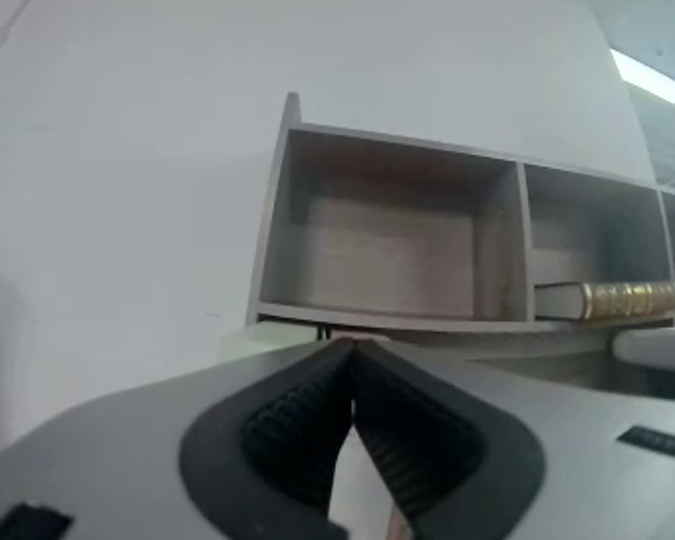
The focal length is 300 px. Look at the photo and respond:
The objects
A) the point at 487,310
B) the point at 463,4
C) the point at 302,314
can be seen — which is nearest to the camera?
the point at 302,314

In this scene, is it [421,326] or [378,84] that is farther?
[378,84]

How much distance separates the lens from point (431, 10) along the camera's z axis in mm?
512

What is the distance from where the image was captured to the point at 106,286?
0.437 metres

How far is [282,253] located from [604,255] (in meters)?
0.593

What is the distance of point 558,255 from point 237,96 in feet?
2.150

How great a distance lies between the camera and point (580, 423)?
0.168 ft

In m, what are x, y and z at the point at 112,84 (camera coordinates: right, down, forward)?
(-0.484, -0.359, 0.462)

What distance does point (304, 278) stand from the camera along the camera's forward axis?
0.444 m

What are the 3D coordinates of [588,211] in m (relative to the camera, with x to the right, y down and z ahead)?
(0.490, -0.090, 0.472)

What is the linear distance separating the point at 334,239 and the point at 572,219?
44.8 centimetres

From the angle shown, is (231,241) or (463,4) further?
(463,4)

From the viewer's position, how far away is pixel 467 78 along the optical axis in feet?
1.630

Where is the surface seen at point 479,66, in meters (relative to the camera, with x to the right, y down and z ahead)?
(0.309, -0.423, 0.502)

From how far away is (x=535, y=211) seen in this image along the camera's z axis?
0.468m

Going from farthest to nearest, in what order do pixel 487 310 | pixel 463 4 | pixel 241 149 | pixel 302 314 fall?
pixel 463 4, pixel 241 149, pixel 487 310, pixel 302 314

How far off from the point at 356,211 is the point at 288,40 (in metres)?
0.391

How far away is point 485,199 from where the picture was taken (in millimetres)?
424

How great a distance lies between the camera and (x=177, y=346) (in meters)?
0.437

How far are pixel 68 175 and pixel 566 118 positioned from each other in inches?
41.27

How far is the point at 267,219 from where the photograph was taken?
31.5 centimetres

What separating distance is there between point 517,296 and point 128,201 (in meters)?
0.607

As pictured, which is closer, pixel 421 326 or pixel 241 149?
pixel 421 326
